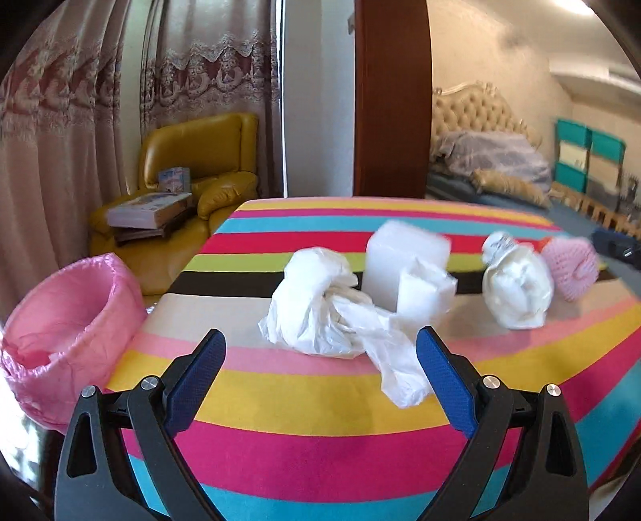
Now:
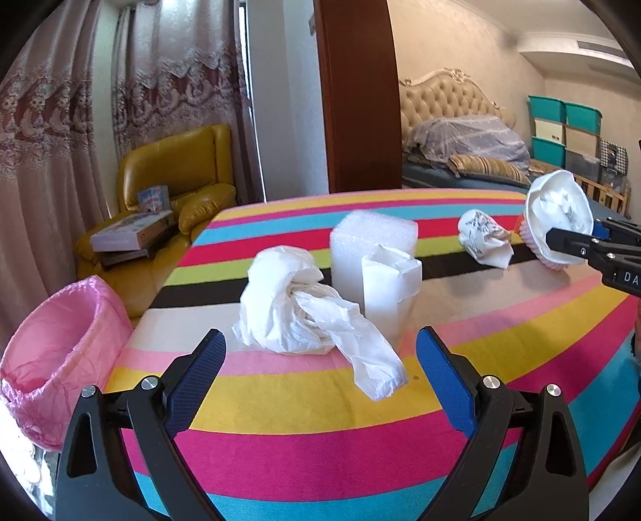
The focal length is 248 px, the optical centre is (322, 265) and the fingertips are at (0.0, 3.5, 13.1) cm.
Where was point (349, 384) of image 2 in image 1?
[372, 391]
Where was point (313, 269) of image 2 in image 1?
[350, 275]
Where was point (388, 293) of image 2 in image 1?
[423, 307]
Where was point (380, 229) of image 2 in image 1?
[417, 242]
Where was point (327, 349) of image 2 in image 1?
[355, 355]
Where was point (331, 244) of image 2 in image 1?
[368, 251]
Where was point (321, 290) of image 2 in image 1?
[355, 296]
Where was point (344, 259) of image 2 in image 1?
[380, 268]
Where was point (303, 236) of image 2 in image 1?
[333, 236]
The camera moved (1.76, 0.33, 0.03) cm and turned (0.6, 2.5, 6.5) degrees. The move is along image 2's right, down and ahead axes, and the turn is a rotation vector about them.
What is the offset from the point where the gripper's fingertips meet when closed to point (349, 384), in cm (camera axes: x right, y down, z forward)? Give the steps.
In image 1: (372, 391)
Lens distortion: too large to triangulate
Depth: about 14.2 cm
Right of the camera: about 1.7 cm
Down from the camera: about 7.5 cm
Offset = (right, down, depth) - fingertips = (1.7, 7.5, 14.2) - (0.0, 3.5, 13.1) = (1.7, 4.0, 1.1) cm
Would closing now pinch that exact spot? no
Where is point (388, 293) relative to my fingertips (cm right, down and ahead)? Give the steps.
In image 1: (423, 307)
Lens distortion: too large to triangulate
Depth: about 13.3 cm
Right of the camera: about 3.7 cm
Down from the camera: about 1.6 cm
Offset = (right, down, depth) - fingertips = (3.7, 1.6, 13.3) - (0.0, 3.5, 13.1) = (3.7, -1.9, 0.2) cm
Would closing now pinch that exact spot? no
